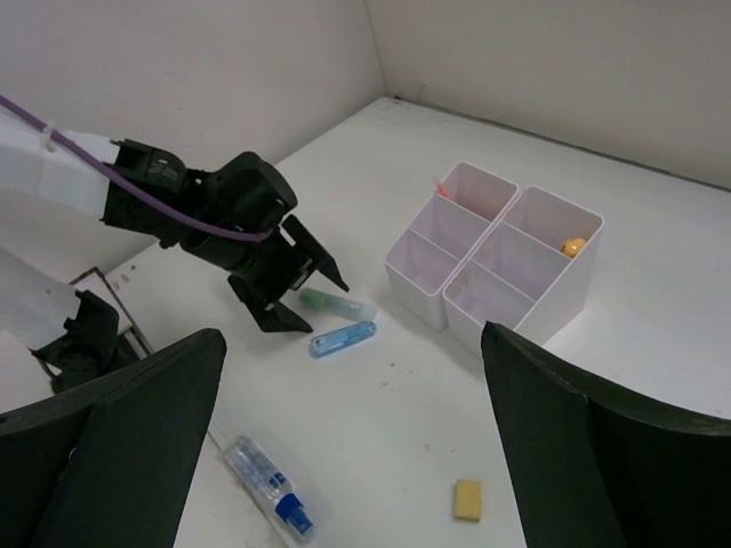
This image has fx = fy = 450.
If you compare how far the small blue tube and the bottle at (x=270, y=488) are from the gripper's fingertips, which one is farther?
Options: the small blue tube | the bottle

the small blue tube

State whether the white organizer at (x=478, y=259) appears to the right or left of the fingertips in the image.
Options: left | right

right

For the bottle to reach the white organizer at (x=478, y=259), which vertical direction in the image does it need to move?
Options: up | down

up

